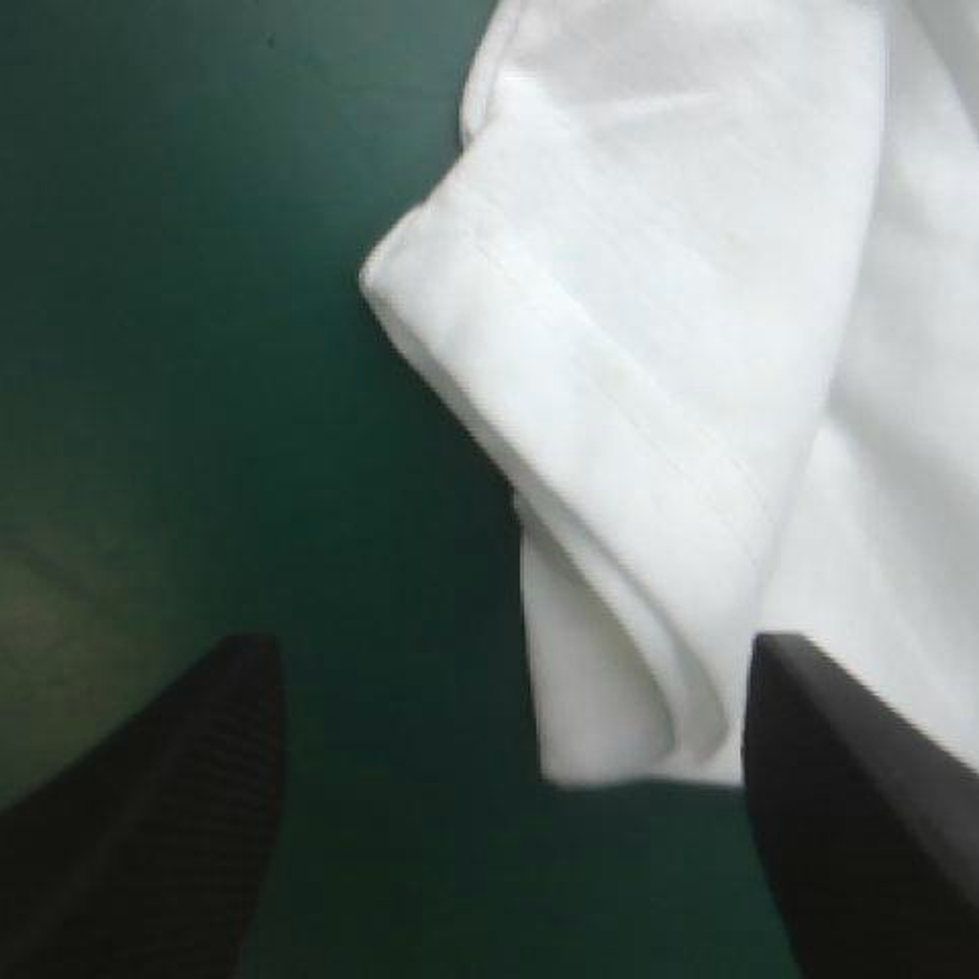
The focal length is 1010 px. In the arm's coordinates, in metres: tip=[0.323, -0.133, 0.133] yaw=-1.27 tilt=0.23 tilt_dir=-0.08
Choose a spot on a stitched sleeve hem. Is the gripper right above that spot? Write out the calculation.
Stitched sleeve hem: pixel (582, 437)
Going straight down, the gripper lands at: (495, 585)
Offset right in the picture ≈ 0.013 m
Offset up in the picture ≈ 0.026 m
Picture right, in the arm's axes = (cos(yaw), sin(yaw)) = (cos(-1.27), sin(-1.27)) = (0.296, -0.955)
Picture up, in the arm's axes = (-sin(yaw), cos(yaw)) = (0.955, 0.296)
Move = offset right × picture right + offset up × picture up = 0.013 × (0.296, -0.955) + 0.026 × (0.955, 0.296) = (0.029, -0.005) m
Target = tip + move = (0.323, -0.133) + (0.029, -0.005) = (0.352, -0.138) m
Length of the move = √(0.029² + (-0.005)²) = 0.029 m
Lined up (within 0.02 m)? 0.029 ≥ 0.02, so no
